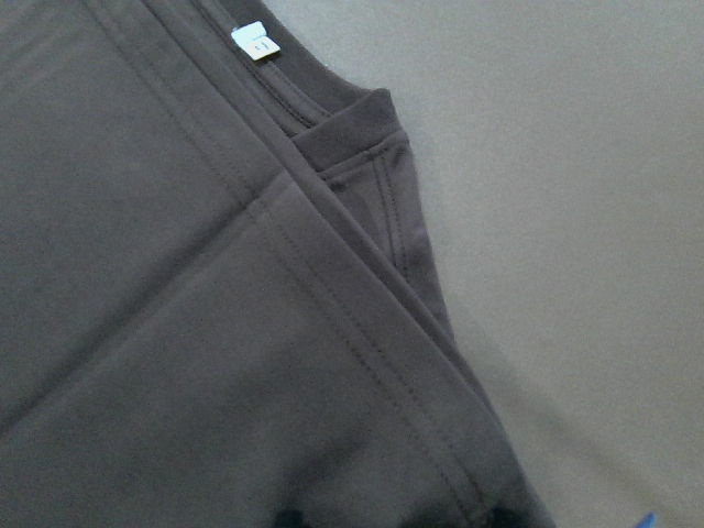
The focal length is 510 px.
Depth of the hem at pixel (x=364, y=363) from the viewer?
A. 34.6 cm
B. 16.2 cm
B
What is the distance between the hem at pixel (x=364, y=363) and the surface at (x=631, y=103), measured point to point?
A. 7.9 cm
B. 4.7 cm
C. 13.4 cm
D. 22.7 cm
C
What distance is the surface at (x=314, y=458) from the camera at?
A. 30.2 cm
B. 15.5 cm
B
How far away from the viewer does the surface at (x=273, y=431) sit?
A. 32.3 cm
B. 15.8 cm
B
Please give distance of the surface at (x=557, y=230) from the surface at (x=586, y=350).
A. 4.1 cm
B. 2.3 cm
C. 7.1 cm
A
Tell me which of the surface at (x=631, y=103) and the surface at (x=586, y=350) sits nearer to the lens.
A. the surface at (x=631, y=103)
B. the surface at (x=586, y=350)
B
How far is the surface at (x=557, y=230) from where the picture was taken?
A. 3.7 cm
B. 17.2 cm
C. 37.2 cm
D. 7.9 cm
B
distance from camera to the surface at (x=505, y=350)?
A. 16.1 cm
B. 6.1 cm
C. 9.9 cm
A
